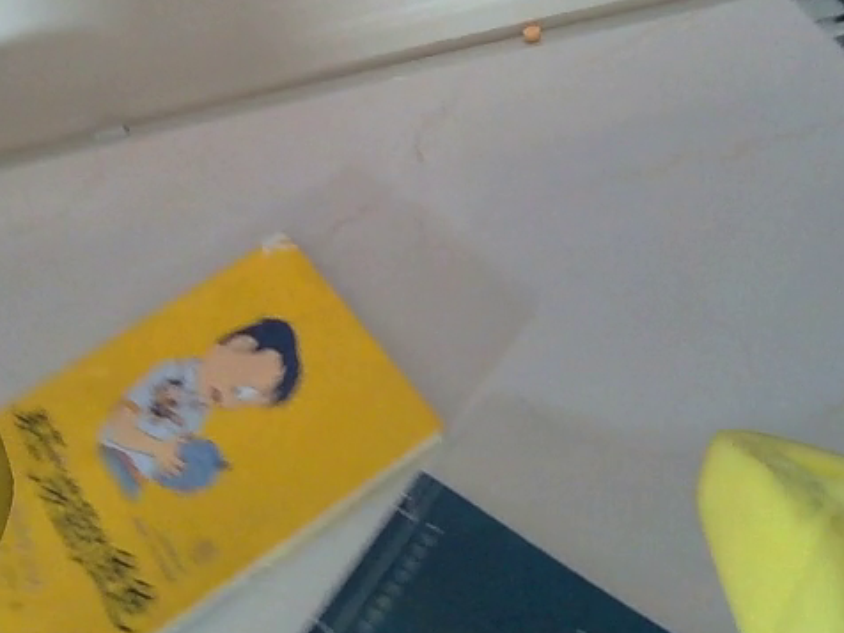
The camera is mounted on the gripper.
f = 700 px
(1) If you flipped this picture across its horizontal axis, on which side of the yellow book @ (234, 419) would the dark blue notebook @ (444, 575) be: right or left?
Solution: right
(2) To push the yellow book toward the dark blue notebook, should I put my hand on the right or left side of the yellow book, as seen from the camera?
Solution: left
